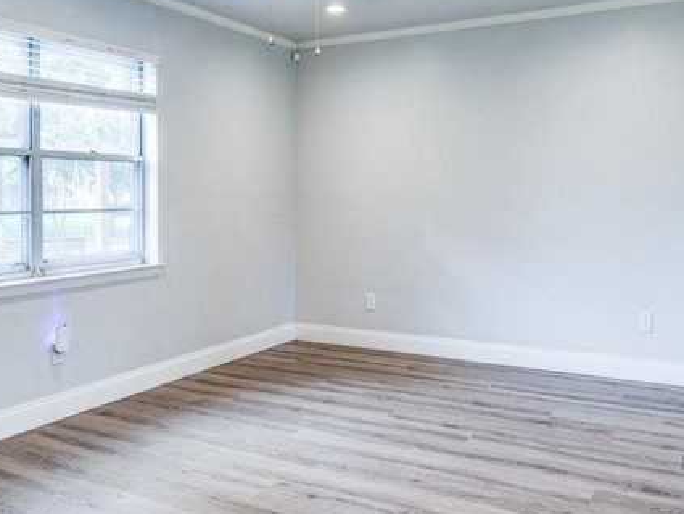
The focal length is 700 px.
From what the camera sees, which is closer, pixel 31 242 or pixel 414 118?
pixel 31 242

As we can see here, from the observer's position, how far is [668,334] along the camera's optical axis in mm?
4801

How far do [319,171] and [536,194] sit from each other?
1782 millimetres

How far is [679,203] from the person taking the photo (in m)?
4.72

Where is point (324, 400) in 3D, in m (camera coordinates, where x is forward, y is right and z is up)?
(4.34, -0.11, -0.87)

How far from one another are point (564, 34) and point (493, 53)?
1.63 ft

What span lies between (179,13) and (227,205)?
1.42m

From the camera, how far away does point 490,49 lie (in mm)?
5169

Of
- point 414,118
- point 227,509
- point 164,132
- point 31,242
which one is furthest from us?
point 414,118

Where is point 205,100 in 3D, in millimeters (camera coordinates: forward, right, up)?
(4869, -978, 1116)

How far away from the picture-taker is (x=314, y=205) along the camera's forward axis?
19.5 ft

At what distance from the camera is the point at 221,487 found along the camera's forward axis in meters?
3.04

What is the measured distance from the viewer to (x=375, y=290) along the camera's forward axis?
5752 millimetres

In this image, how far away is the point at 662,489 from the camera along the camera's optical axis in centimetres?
315

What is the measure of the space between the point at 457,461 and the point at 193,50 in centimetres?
315

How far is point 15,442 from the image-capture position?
3.48m

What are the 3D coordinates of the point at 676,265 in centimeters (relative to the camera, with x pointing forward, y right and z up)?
(475, 216, -4)

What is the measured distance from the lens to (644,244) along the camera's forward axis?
4.83 metres

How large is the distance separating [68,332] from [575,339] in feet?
11.1

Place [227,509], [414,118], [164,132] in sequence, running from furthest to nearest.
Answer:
[414,118]
[164,132]
[227,509]

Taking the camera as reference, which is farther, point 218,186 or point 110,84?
point 218,186

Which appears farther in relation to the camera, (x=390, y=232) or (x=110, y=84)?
(x=390, y=232)

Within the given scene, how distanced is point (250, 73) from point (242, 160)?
691 mm
